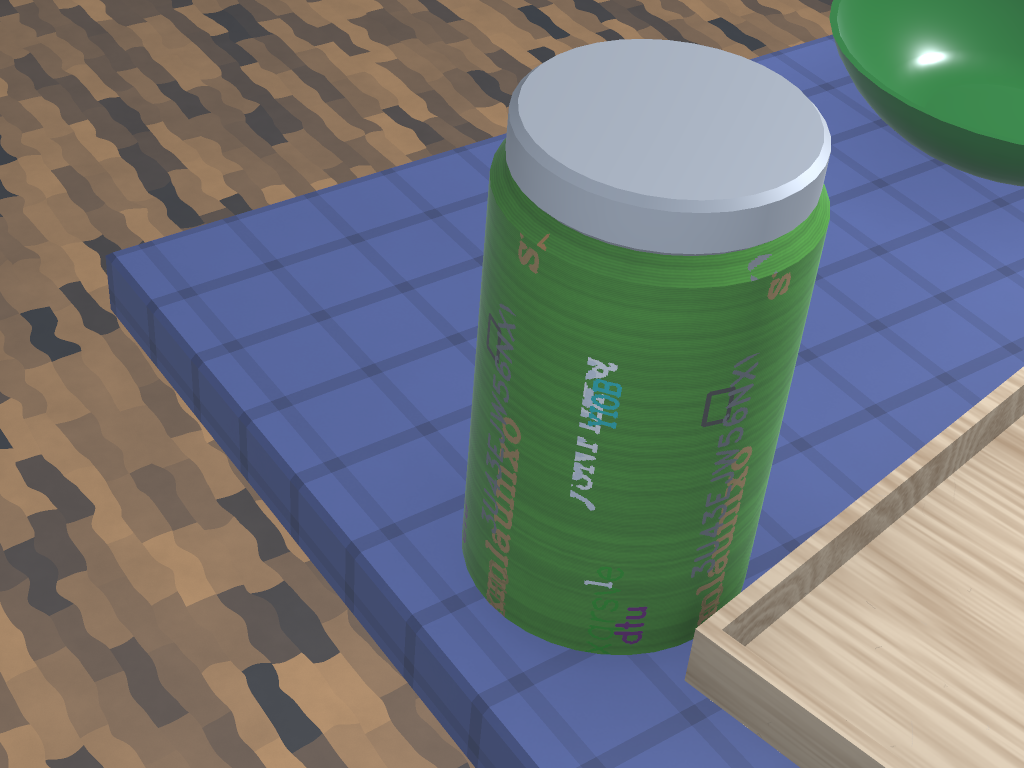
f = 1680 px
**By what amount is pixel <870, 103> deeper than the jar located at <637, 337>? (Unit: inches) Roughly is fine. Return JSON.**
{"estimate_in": 11}

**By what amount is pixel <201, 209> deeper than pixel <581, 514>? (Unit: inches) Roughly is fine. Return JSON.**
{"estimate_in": 56}

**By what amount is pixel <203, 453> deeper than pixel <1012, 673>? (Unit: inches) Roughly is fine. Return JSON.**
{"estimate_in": 43}

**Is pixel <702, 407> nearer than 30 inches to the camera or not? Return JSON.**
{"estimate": true}

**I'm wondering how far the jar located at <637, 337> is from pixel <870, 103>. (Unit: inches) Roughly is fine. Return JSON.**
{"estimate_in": 12}

